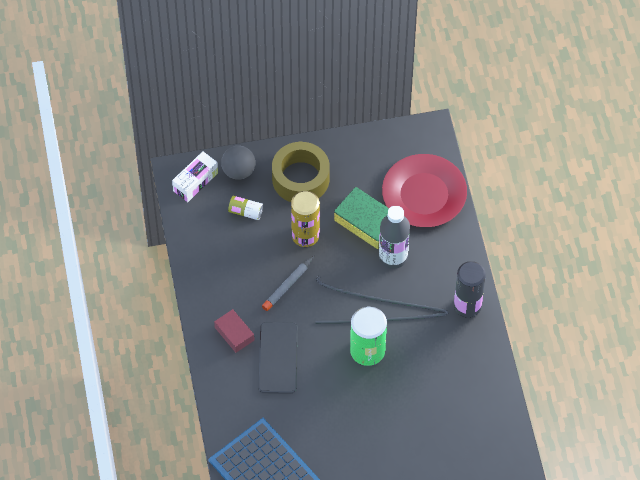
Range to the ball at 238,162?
4.62 metres

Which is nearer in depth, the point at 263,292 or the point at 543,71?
the point at 263,292

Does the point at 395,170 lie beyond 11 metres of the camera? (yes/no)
no

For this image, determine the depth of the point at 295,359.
4.47 metres

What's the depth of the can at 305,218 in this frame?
4.49 metres

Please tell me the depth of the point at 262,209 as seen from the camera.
4.63 metres

